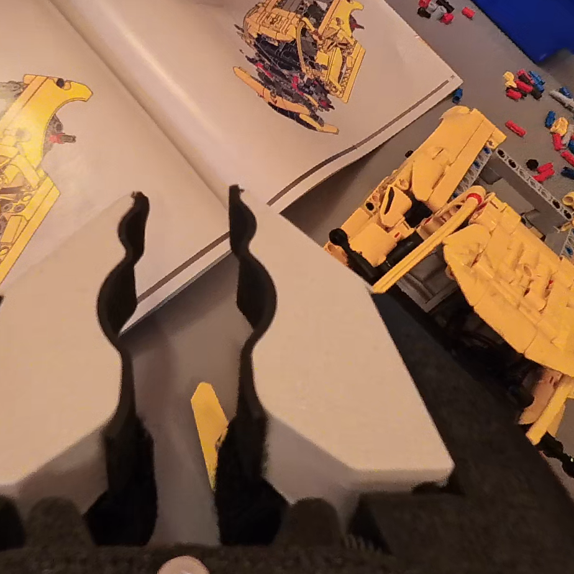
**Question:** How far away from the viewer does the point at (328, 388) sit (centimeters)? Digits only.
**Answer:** 8.0

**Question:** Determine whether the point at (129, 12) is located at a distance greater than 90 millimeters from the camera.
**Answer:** yes

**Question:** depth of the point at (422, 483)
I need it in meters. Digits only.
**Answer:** 0.071

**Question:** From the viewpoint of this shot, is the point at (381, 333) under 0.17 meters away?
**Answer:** yes

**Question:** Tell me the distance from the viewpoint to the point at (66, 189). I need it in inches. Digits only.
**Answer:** 7.1

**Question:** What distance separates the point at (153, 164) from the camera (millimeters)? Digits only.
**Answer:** 201

